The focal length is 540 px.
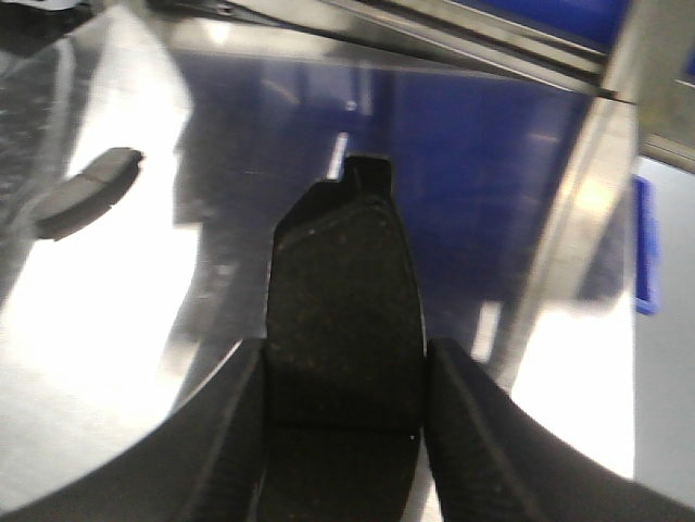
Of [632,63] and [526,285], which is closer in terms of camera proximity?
[526,285]

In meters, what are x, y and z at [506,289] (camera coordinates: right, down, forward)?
(0.110, 0.033, 0.386)

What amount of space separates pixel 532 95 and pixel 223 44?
33.1cm

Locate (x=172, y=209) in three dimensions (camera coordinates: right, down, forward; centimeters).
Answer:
(-14.1, -2.6, 42.9)

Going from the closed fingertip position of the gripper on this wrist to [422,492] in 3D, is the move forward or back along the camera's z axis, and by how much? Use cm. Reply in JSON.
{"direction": "forward", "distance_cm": 16.7}

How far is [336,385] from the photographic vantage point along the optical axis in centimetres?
11.0

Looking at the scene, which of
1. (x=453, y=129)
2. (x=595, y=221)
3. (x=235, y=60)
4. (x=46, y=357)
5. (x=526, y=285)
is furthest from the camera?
(x=235, y=60)

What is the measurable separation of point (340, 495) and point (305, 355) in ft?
0.102

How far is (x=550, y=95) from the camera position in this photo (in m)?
0.549

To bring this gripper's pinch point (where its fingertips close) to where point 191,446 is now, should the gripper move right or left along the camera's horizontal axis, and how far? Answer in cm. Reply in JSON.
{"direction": "left", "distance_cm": 2.2}

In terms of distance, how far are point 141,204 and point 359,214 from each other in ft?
1.202

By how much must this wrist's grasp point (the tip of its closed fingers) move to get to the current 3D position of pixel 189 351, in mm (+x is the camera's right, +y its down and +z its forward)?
(-102, 38, 222)

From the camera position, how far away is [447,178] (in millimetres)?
463

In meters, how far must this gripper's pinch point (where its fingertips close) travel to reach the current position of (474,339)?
0.252

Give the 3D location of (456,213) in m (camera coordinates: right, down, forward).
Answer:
(0.084, -0.023, 0.436)

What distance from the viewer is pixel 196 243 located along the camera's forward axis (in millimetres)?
406

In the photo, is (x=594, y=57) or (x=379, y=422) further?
(x=594, y=57)

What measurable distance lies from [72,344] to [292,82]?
0.329 meters

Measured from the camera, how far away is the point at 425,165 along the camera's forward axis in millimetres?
475

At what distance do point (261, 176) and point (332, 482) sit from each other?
37.1cm

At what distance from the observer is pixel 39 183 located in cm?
44.1

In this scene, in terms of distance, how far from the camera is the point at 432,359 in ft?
0.363

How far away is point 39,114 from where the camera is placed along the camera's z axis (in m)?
0.503

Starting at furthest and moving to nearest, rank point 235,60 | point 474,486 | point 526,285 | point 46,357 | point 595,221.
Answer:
point 235,60, point 595,221, point 526,285, point 46,357, point 474,486

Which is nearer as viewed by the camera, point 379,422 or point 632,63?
point 379,422

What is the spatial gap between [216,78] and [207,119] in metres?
0.068

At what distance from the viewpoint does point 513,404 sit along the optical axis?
9.2cm
